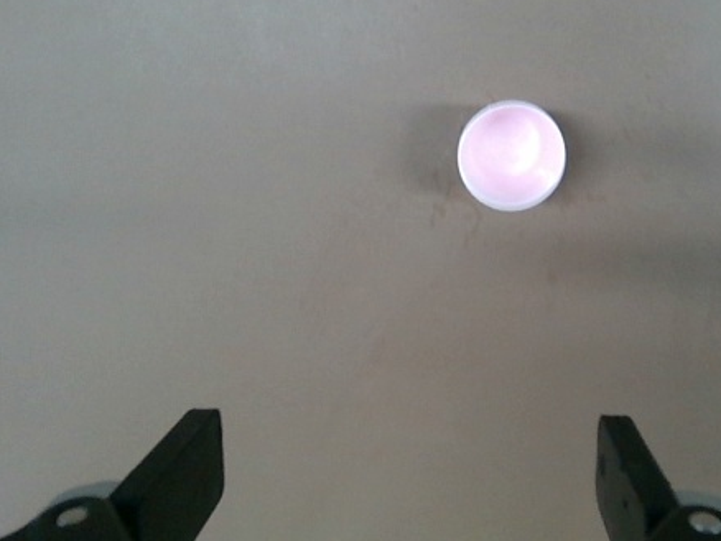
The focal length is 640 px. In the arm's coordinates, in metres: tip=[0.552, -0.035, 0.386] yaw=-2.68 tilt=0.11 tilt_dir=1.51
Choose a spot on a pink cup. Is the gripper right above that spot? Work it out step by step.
Pink cup: at (509, 152)
Spot straight below the gripper: (463, 199)
Offset right in the picture ≈ 0.039 m
Offset up in the picture ≈ 0.042 m
Picture right, in the arm's axes = (cos(yaw), sin(yaw)) = (cos(-2.68), sin(-2.68)) = (-0.895, -0.445)
Picture up, in the arm's axes = (-sin(yaw), cos(yaw)) = (0.445, -0.895)
Move = offset right × picture right + offset up × picture up = 0.039 × (-0.895, -0.445) + 0.042 × (0.445, -0.895) = (-0.016, -0.055) m
Goal = tip + move = (0.552, -0.035) + (-0.016, -0.055) = (0.536, -0.090) m
Length of the move = √((-0.016)² + (-0.055)²) = 0.057 m
Lined up (within 0.02 m)? 0.057 ≥ 0.02, so no
